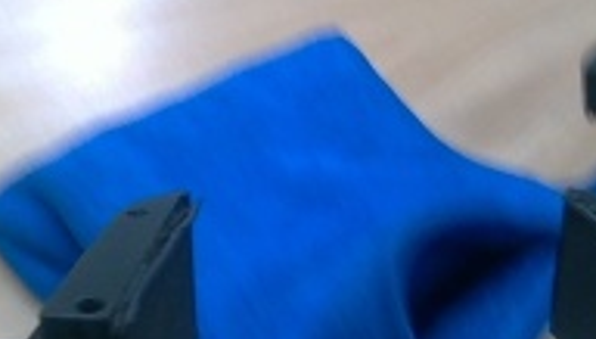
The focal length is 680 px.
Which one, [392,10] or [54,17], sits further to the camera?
[392,10]

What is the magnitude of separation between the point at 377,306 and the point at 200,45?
0.586 ft

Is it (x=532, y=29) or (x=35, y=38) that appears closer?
(x=35, y=38)

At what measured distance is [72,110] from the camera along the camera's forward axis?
24.9 cm

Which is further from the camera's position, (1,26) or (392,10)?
(392,10)

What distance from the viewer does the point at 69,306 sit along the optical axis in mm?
71

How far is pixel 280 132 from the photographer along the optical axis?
23.9 cm

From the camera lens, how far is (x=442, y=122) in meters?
0.296

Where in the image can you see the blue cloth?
(299,281)

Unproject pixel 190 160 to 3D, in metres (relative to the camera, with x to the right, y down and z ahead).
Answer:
(-0.034, -0.003, 0.215)

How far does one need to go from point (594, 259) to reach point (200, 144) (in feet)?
0.501

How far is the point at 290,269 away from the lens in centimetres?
19.1

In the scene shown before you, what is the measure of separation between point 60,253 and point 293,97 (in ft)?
0.336

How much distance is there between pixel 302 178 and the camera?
8.93 inches

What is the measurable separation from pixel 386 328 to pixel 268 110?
0.112m

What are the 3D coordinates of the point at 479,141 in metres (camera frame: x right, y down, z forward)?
(0.079, -0.012, 0.293)

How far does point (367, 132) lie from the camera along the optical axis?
253 millimetres

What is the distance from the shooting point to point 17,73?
0.256 meters
